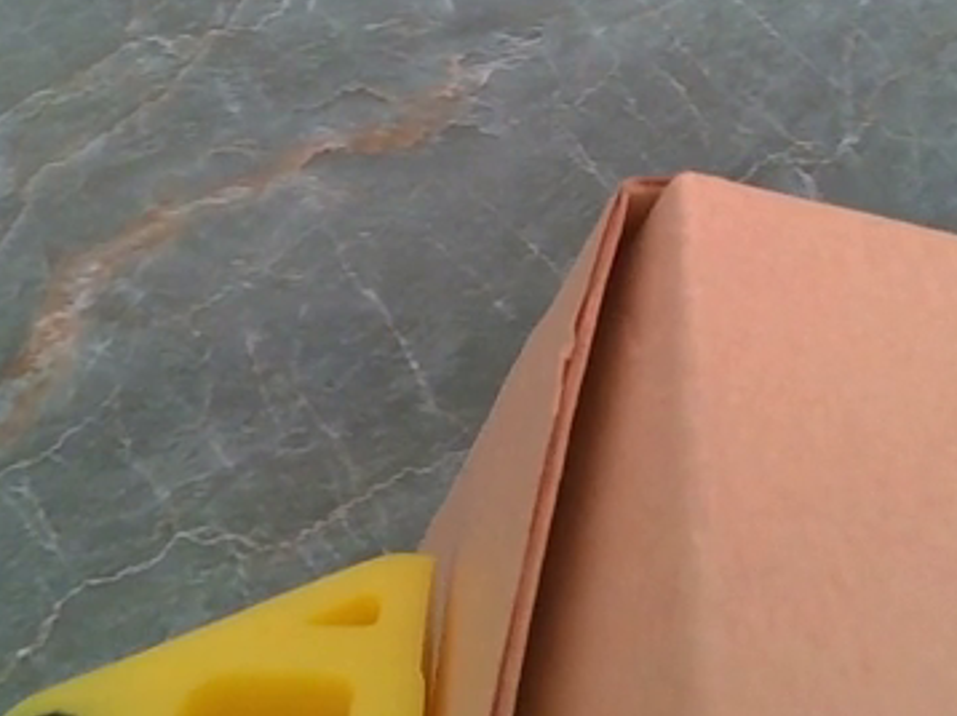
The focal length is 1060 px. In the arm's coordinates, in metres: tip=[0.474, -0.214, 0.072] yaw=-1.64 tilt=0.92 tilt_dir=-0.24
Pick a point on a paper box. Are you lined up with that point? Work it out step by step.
Paper box: pixel (856, 538)
Spot straight below the gripper: (468, 610)
Gap right in the image ≈ 0.010 m
Gap up in the image ≈ -0.001 m
Image right, in the arm's axes = (cos(yaw), sin(yaw)) = (cos(-1.64), sin(-1.64)) = (-0.069, -0.998)
Image up, in the arm's axes = (-sin(yaw), cos(yaw)) = (0.998, -0.069)
Move = gap right * image right + gap up * image up = 0.010 * (-0.069, -0.998) + (-0.001) * (0.998, -0.069) = (-0.002, -0.010) m
New position = tip + move = (0.474, -0.214) + (-0.002, -0.010) = (0.472, -0.224) m
Distance to move = sqrt((-0.002)^2 + (-0.010)^2) = 0.010 m
Lined up (within 0.02 m)? 0.010 < 0.02, so yes
